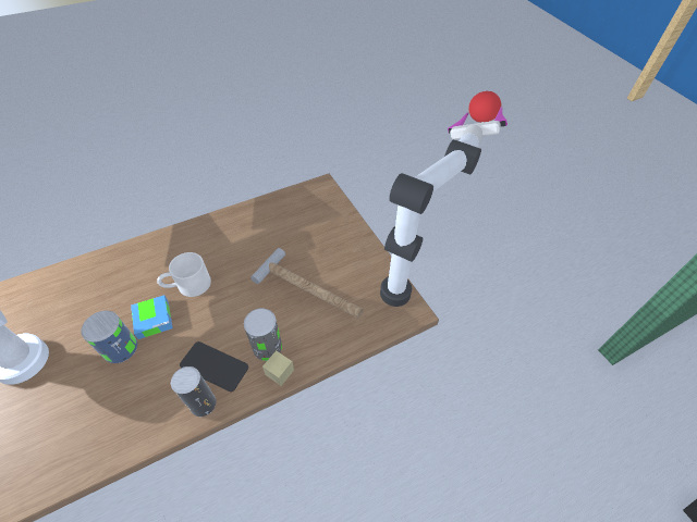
Along the viewing direction, how far away is the phone at (216,365), in m? Tell me briefly.
=> 0.932 m.
What depth does the camera see the can at (109,336) at, in m? Answer in a sentence.
=> The depth is 0.866 m.
distance camera pixel (480,287)
Measure in m. Answer in a sentence.
=> It's 1.998 m away.
Pixel (41,213) further away than the hammer at (302,283)? Answer yes or no.
=> Yes
Depth estimate for pixel (183,363), please. Measure in m. Tell me briefly.
=> About 0.935 m.
Give the 3D distance separating the hammer at (302,283) and the phone at (216,365). Measure in m. Tell me briefly.
=> Best guess: 0.276 m.
Give me the range from the camera to pixel (475,197). Measure in m. Tell me briefly.
=> About 2.381 m.
